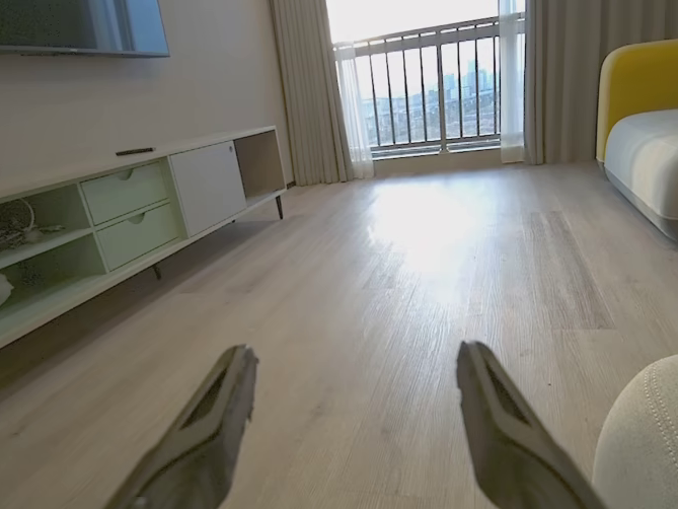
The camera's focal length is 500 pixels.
If I'm looking through this camera, how far away is the spot at pixel x=429, y=30?
[A] 2.1 m [B] 3.5 m
[B] 3.5 m

what's the real distance the spot at pixel x=114, y=157 to the spot at pixel x=330, y=429
[A] 0.3 m [B] 1.4 m [C] 0.7 m [D] 2.7 m
[B] 1.4 m

closer to camera: the spot at pixel x=330, y=429 or the spot at pixel x=388, y=149?
[A] the spot at pixel x=388, y=149 [B] the spot at pixel x=330, y=429
[B] the spot at pixel x=330, y=429

The spot at pixel x=148, y=258 — depth?
[A] 0.5 m [B] 0.9 m [C] 1.8 m [D] 3.3 m
[C] 1.8 m

Which is nearest the camera out of the spot at pixel x=619, y=204 and the spot at pixel x=114, y=157?
[A] the spot at pixel x=619, y=204 [B] the spot at pixel x=114, y=157
[B] the spot at pixel x=114, y=157

the depth at the spot at pixel x=336, y=38?
[A] 0.6 m [B] 1.1 m [C] 3.6 m [D] 2.0 m
[C] 3.6 m

